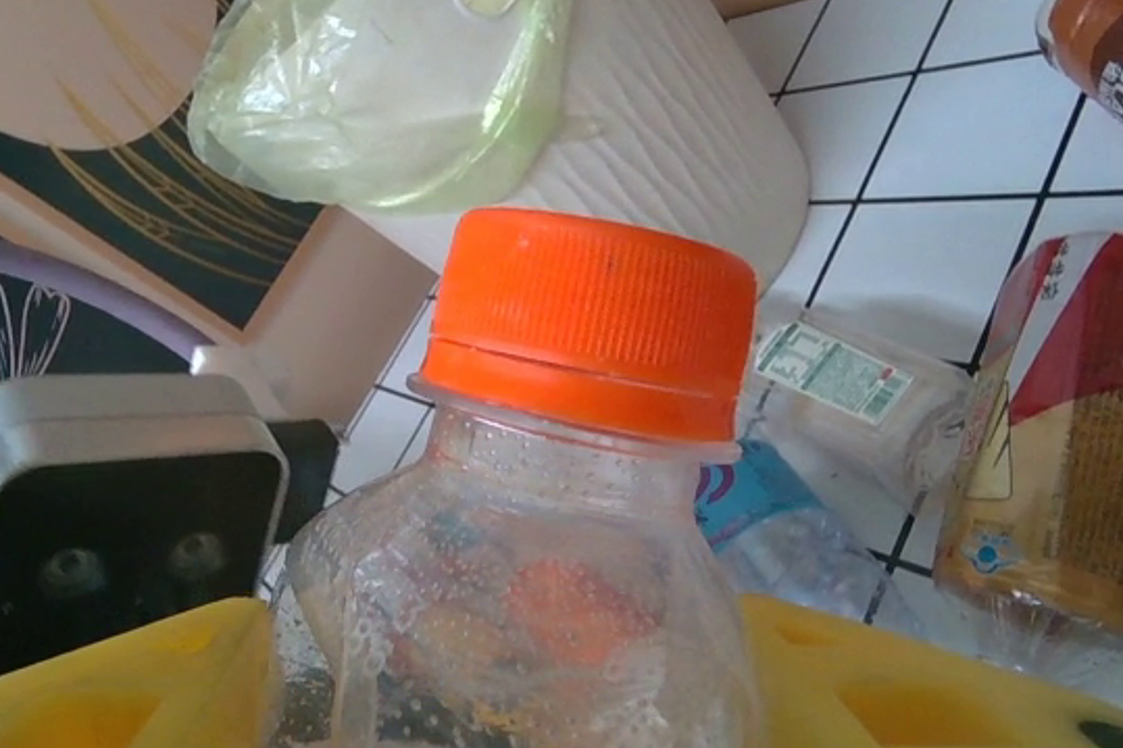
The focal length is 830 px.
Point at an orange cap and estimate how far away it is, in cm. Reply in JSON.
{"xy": [605, 326], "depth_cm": 6.8}
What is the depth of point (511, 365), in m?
0.070
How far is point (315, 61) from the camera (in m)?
0.347
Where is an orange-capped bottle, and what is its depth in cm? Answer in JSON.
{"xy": [515, 603], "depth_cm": 6.5}
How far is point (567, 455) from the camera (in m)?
0.070
